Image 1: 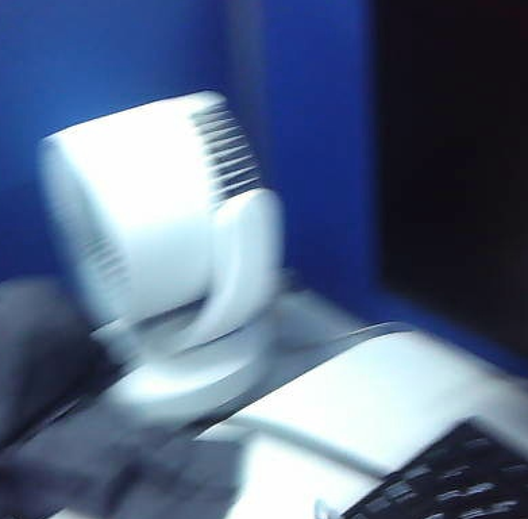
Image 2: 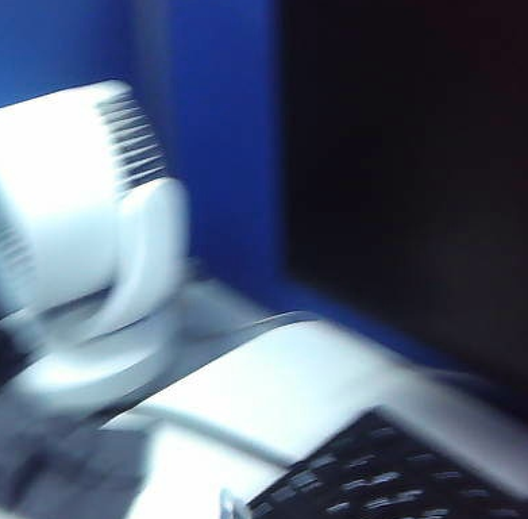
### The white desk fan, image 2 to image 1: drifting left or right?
right

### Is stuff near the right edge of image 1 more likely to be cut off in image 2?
no

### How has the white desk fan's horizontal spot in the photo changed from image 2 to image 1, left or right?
right

